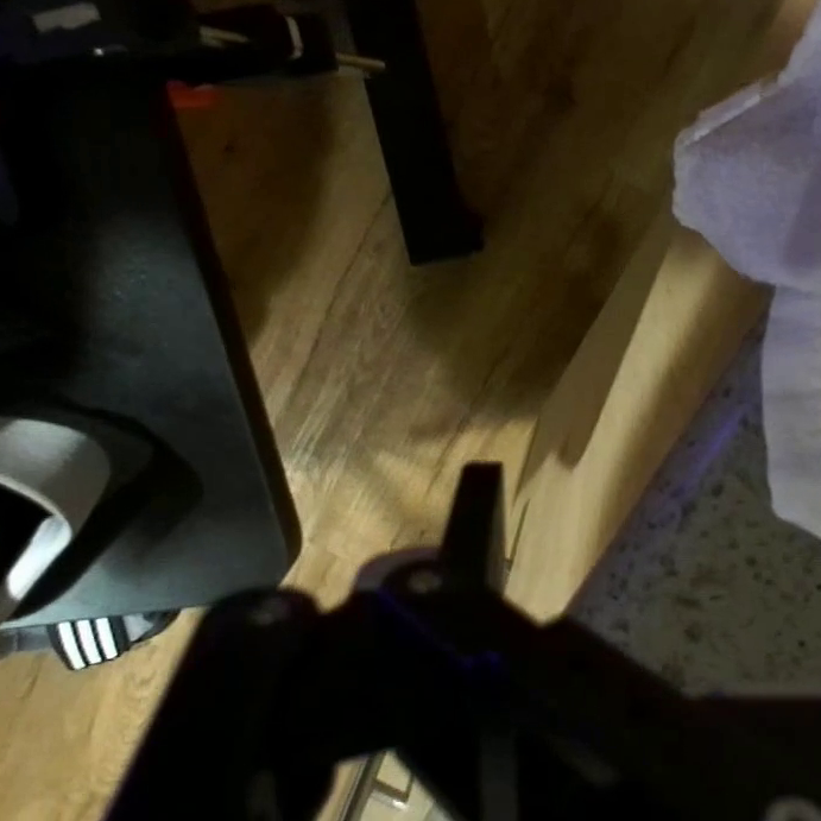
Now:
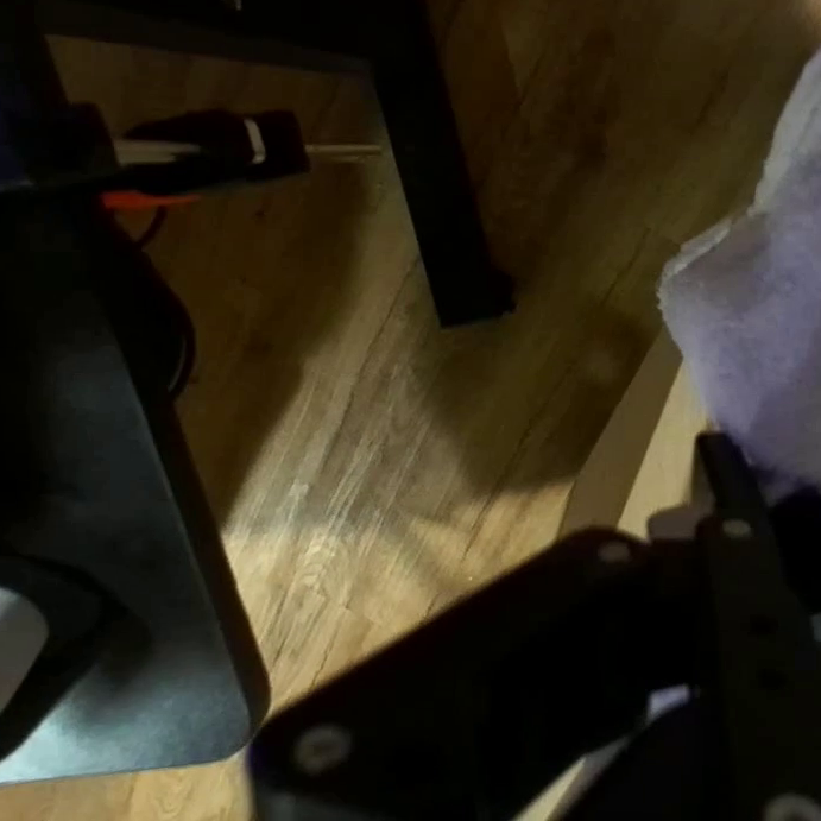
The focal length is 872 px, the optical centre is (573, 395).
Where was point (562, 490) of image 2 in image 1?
[526, 427]
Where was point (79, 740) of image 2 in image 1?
[129, 580]
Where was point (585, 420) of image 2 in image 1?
[548, 359]
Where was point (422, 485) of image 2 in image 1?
[388, 421]
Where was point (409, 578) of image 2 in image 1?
[373, 512]
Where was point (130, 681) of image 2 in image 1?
[175, 527]
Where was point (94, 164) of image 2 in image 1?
[182, 37]
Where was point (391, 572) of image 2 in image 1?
[356, 507]
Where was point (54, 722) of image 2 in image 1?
[103, 566]
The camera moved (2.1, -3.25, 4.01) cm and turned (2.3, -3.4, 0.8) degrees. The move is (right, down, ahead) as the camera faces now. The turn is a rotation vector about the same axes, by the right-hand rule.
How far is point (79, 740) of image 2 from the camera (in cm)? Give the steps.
Same point in image 1: (129, 580)
Lens distortion: small
Corrected for the turn = (129, 580) rotated by (-2.3, 3.4, -0.8) degrees = (191, 617)
Parallax in y = 617 - 740 = -123 px
Pixels from centre = 617 - 395 = 222 px
Depth = (focal length * move down - pixels from centre * move ahead) / parallax = (872 * (-3.25) - 222 * 4.01) / (-123) = (-2834 - 890.22) / (-123) = -3724.22 / (-123) = 30.3 cm
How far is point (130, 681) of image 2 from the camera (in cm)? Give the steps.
Same point in image 1: (175, 527)
Lens distortion: small
Corrected for the turn = (175, 527) rotated by (-2.3, 3.4, -0.8) degrees = (236, 564)
Parallax in y = 564 - 681 = -117 px
Pixels from centre = 564 - 395 = 169 px
Depth = (focal length * move down - pixels from centre * move ahead) / parallax = (872 * (-3.25) - 169 * 4.01) / (-117) = (-2834 - 677.69) / (-117) = -3511.69 / (-117) = 30.0 cm
